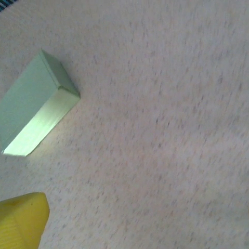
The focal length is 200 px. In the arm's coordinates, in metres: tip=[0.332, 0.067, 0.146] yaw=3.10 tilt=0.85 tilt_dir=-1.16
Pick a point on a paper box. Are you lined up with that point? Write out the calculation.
Paper box: at (30, 104)
Where the gripper would land if it went straight down: (206, 193)
Offset right in the picture ≈ -0.250 m
Offset up in the picture ≈ 0.131 m
Picture right, in the arm's axes = (cos(yaw), sin(yaw)) = (cos(3.10), sin(3.10)) = (-0.999, 0.042)
Picture up, in the arm's axes = (-sin(yaw), cos(yaw)) = (-0.042, -0.999)
Move = offset right * picture right + offset up * picture up = -0.250 * (-0.999, 0.042) + 0.131 * (-0.042, -0.999) = (0.244, -0.141) m
Goal = tip + move = (0.332, 0.067) + (0.244, -0.141) = (0.576, -0.074) m
Length of the move = sqrt(0.244^2 + (-0.141)^2) = 0.282 m
Lined up (within 0.02 m)? 0.282 >= 0.02, so no
